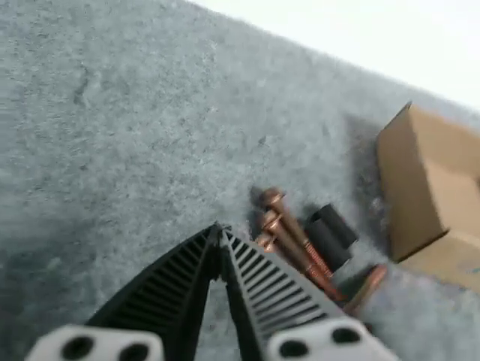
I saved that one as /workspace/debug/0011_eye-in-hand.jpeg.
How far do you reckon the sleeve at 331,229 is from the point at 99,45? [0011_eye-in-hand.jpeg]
22 centimetres
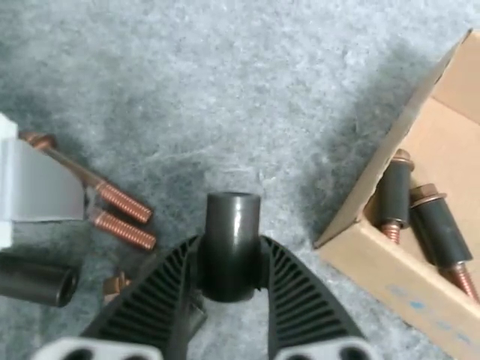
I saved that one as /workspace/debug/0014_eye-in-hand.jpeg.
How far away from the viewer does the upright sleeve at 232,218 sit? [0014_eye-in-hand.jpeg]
12 centimetres
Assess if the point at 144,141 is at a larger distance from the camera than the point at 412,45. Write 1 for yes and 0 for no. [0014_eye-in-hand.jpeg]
0
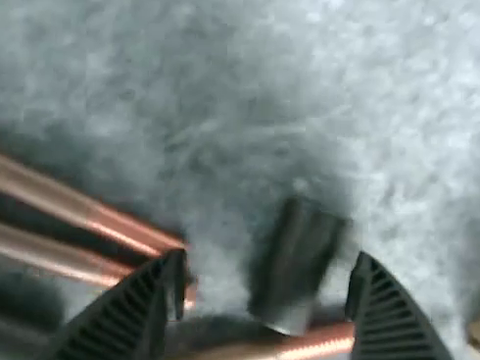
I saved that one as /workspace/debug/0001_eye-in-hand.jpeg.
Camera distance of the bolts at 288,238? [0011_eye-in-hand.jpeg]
21 centimetres
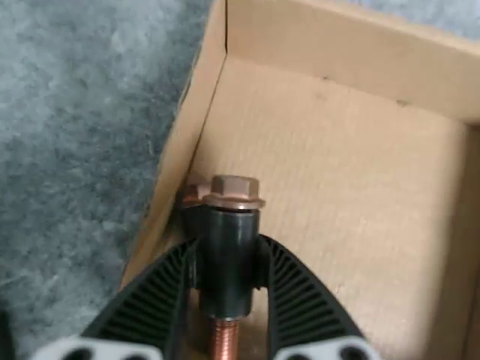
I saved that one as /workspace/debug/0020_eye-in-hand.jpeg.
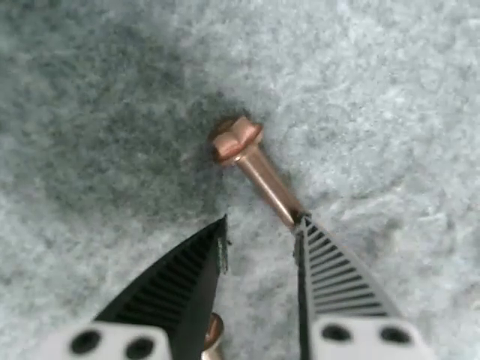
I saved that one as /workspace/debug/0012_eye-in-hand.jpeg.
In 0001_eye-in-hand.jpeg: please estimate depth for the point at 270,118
12 centimetres
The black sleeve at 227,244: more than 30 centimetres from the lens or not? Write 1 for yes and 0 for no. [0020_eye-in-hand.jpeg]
0
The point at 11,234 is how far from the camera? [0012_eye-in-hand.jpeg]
10 centimetres
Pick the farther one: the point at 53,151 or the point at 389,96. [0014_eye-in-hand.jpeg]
the point at 389,96
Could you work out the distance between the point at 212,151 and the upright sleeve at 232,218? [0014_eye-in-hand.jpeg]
8 centimetres
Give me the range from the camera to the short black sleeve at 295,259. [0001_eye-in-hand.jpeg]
11 centimetres
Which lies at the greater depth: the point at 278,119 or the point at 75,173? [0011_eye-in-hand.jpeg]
the point at 278,119
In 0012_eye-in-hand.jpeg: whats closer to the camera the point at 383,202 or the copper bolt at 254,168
the copper bolt at 254,168
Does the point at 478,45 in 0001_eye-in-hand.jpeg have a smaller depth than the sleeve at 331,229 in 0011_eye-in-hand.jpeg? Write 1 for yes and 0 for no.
1
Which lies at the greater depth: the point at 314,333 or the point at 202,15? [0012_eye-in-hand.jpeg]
the point at 202,15
